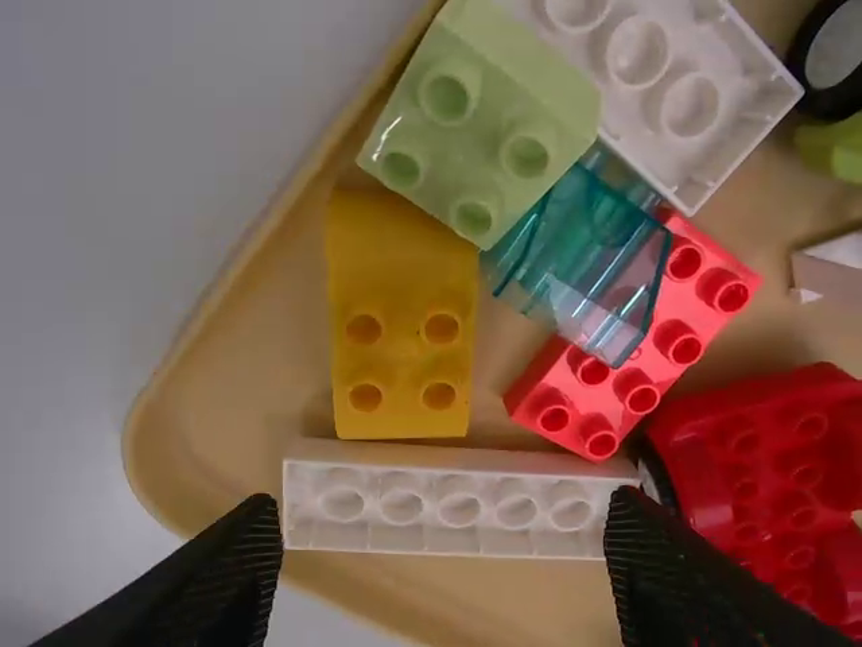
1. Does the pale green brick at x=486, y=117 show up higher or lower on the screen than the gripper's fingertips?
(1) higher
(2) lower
(1) higher
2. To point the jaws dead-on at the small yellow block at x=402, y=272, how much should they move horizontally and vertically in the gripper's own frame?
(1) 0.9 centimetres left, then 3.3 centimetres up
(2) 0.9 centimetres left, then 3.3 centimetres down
(1) 0.9 centimetres left, then 3.3 centimetres up
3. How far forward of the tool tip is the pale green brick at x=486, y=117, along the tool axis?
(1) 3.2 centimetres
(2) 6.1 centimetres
(1) 3.2 centimetres
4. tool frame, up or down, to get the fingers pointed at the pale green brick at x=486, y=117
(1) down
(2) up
(2) up
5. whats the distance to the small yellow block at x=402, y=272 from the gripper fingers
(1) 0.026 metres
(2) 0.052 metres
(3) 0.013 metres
(2) 0.052 metres
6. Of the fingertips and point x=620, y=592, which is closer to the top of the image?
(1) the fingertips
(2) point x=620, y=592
(1) the fingertips
